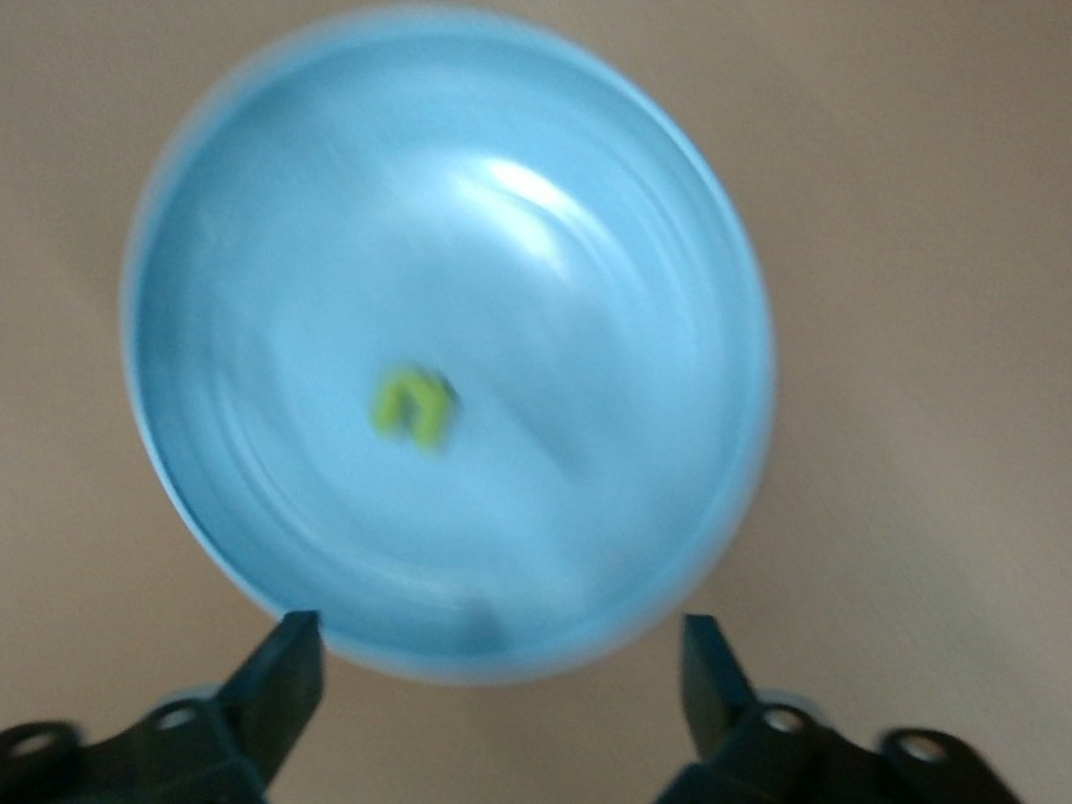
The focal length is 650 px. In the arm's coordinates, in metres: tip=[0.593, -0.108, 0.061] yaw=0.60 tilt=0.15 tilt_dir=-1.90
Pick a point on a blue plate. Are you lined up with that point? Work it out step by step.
Blue plate: pixel (302, 220)
Going straight down, the gripper lands at: (530, 565)
Error right in the image ~ -0.072 m
Error up in the image ~ 0.115 m
Image right, in the arm's axes = (cos(yaw), sin(yaw)) = (cos(0.60), sin(0.60)) = (0.825, 0.565)
Image up, in the arm's axes = (-sin(yaw), cos(yaw)) = (-0.565, 0.825)
Move = error right * image right + error up * image up = -0.072 * (0.825, 0.565) + 0.115 * (-0.565, 0.825) = (-0.124, 0.054) m
Target = tip + move = (0.593, -0.108) + (-0.124, 0.054) = (0.469, -0.054) m
Distance to move = sqrt((-0.124)**2 + 0.054**2) = 0.135 m
Lined up (within 0.02 m)? 0.135 >= 0.02, so no
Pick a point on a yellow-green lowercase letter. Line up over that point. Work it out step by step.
Yellow-green lowercase letter: pixel (416, 407)
Going straight down, the gripper lands at: (530, 565)
Error right in the image ~ -0.037 m
Error up in the image ~ 0.053 m
Image right, in the arm's axes = (cos(yaw), sin(yaw)) = (cos(0.60), sin(0.60)) = (0.825, 0.565)
Image up, in the arm's axes = (-sin(yaw), cos(yaw)) = (-0.565, 0.825)
Move = error right * image right + error up * image up = -0.037 * (0.825, 0.565) + 0.053 * (-0.565, 0.825) = (-0.060, 0.023) m
Target = tip + move = (0.593, -0.108) + (-0.060, 0.023) = (0.533, -0.085) m
Distance to move = sqrt((-0.060)**2 + 0.023**2) = 0.064 m
Lined up to begin with (within 0.02 m)? 0.064 >= 0.02, so no
